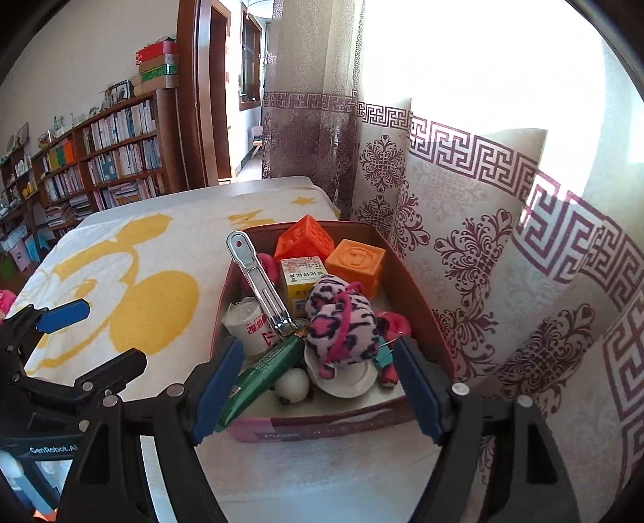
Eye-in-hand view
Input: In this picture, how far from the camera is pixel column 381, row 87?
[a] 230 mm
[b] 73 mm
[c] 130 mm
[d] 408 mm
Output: [d]
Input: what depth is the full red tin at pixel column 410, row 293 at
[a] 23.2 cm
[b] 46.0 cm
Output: [a]
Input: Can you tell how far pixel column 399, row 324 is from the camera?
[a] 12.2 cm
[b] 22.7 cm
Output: [b]
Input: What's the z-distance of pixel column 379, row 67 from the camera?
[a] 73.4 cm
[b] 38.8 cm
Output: [b]
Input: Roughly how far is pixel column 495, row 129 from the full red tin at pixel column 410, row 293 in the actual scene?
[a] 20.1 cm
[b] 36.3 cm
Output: [a]
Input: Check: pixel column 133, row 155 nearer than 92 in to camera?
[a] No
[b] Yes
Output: [b]
